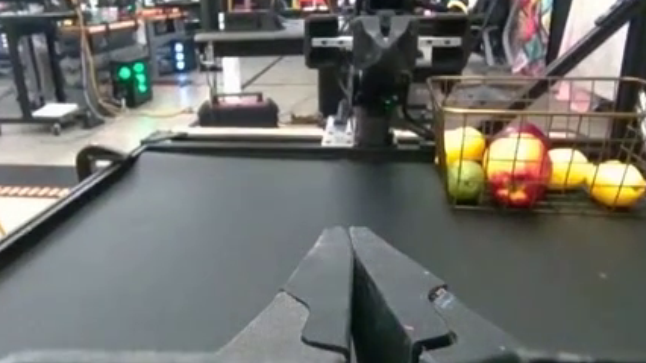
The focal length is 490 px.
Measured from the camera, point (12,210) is 240.7 centimetres away.
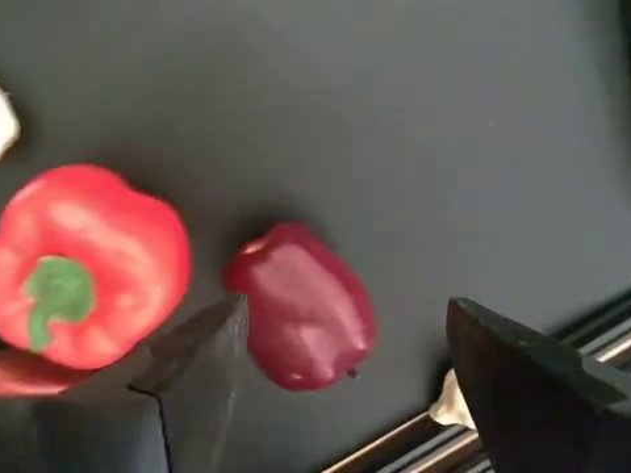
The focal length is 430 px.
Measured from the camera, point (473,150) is 24.3 centimetres away.
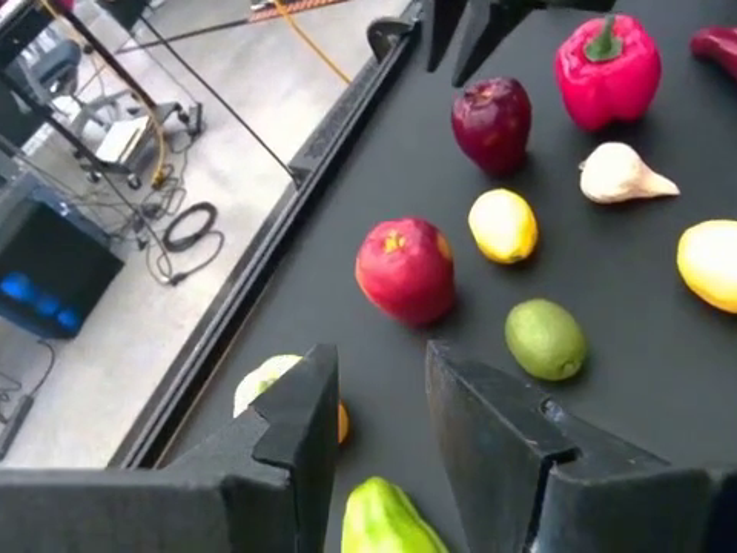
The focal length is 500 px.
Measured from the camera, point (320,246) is 53.9 centimetres away.
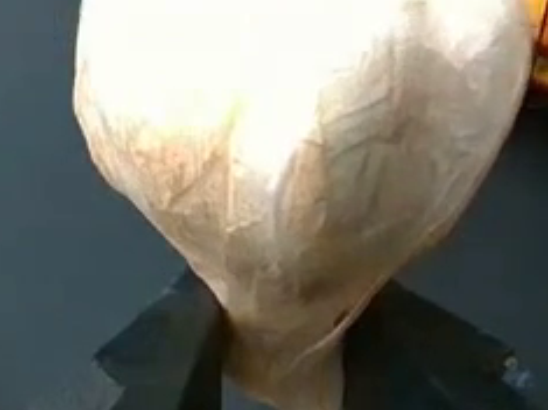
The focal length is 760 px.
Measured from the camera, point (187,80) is 6.3 centimetres away.
